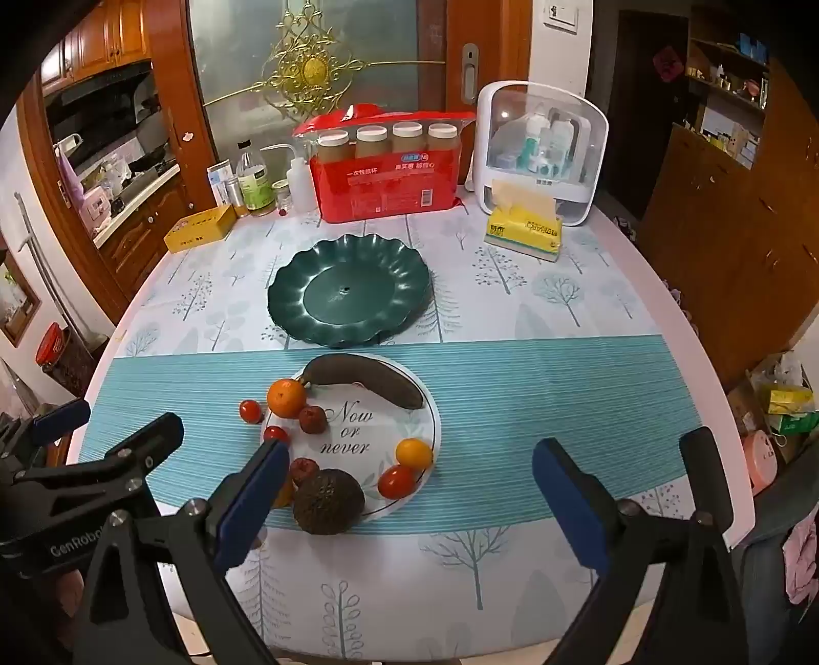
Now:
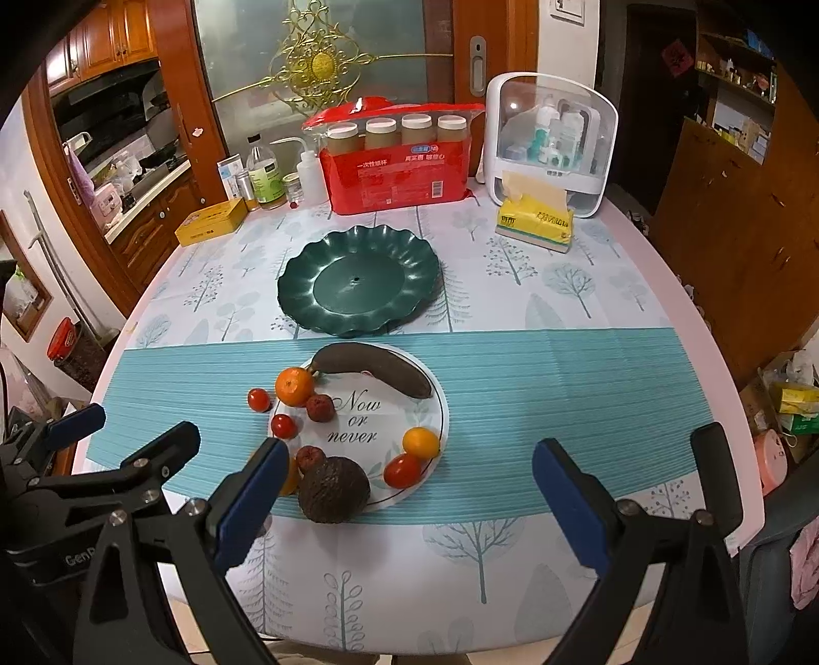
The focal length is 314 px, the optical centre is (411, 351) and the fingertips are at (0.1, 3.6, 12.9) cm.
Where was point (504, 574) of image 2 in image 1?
[500, 580]
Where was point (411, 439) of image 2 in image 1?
[403, 450]
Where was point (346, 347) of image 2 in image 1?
[337, 357]
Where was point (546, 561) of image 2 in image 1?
[541, 567]
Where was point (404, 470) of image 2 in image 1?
[397, 481]
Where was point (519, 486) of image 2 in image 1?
[513, 494]
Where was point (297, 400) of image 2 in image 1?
[289, 411]
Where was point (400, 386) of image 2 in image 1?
[391, 397]
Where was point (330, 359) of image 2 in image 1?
[321, 370]
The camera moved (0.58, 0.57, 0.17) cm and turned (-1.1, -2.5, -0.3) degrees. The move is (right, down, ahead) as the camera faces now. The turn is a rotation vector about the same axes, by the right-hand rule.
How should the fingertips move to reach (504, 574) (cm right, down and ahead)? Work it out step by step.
Same point in image 1: (500, 580)
Lens distortion: too large to triangulate
Depth by eye ≈ 22.7 cm
Right of the camera ≈ 8.7 cm
Down from the camera ≈ 20.6 cm
Offset = (right, down, depth) - fingertips = (8.7, 20.6, 22.7) - (0.1, 3.6, 12.9) = (8.6, 17.0, 9.8) cm
If I closed now, would that point be between the fingertips? no
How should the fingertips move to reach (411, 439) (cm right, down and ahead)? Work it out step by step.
Same point in image 1: (403, 450)
Lens distortion: small
Without the rotation = (403, 450) rotated by (1.1, 2.5, 0.3) degrees = (416, 443)
Disparity in x = 416 - 411 = 5 px, too small to triangulate
Depth by eye ≈ 29.0 cm
Right of the camera ≈ 0.0 cm
Down from the camera ≈ 8.3 cm
Offset = (right, down, depth) - fingertips = (0.0, 8.3, 29.0) - (0.1, 3.6, 12.9) = (-0.1, 4.7, 16.1) cm
If I closed now, would that point be between the fingertips? no
